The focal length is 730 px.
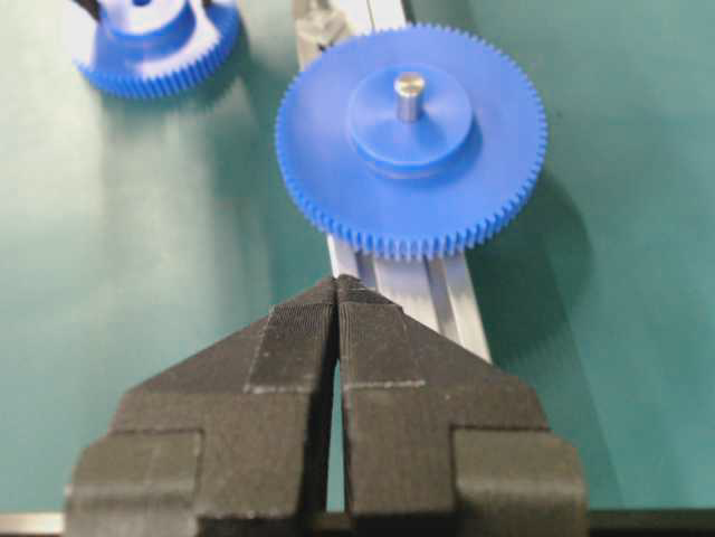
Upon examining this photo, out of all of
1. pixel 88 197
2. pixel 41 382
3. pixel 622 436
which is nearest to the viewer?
pixel 622 436

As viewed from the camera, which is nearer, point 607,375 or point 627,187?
point 607,375

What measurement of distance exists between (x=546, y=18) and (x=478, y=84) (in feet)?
0.365

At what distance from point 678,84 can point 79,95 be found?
1.075 ft

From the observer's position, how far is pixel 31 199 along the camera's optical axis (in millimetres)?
382

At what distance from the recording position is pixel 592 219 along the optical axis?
1.163ft

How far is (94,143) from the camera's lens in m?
0.394

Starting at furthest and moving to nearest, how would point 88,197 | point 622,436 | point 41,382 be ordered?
point 88,197 > point 41,382 > point 622,436

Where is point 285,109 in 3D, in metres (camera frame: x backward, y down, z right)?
(-0.331, -0.077, -0.031)

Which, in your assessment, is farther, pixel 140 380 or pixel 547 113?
pixel 547 113

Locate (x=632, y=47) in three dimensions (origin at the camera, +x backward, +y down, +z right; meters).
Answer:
(-0.397, -0.127, 0.153)

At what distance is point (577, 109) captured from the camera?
382mm

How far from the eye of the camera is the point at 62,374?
1.113ft

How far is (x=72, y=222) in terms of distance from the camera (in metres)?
0.374

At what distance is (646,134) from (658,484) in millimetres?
177

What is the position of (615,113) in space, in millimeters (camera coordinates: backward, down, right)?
(-380, -87, 137)

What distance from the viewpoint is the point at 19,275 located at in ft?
1.191

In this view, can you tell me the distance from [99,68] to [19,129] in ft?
0.187

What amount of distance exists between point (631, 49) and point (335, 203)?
204 mm

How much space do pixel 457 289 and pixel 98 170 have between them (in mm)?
203

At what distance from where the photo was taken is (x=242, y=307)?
347 mm

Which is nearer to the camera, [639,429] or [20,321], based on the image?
[639,429]

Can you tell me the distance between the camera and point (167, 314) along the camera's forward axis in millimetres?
348
